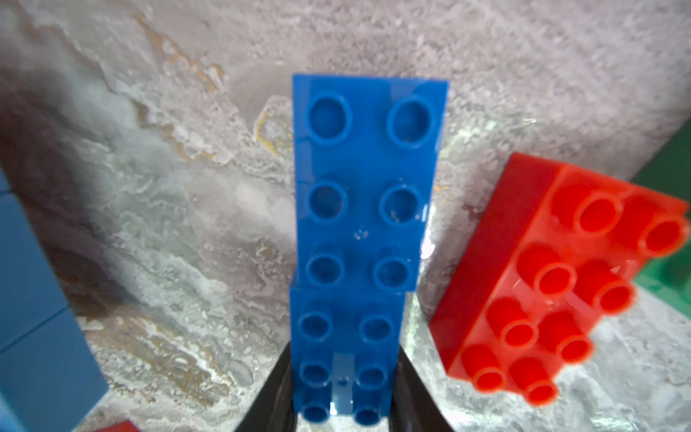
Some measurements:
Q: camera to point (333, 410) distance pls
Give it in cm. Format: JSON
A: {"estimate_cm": 7.7}
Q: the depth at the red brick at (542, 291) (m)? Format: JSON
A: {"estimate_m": 0.059}
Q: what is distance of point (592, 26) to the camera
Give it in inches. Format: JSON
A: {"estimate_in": 2.4}
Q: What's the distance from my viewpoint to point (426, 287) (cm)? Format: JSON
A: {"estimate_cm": 8.6}
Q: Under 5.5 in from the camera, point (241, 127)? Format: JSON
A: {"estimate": true}
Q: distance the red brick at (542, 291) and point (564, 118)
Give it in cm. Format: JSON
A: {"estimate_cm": 4.5}
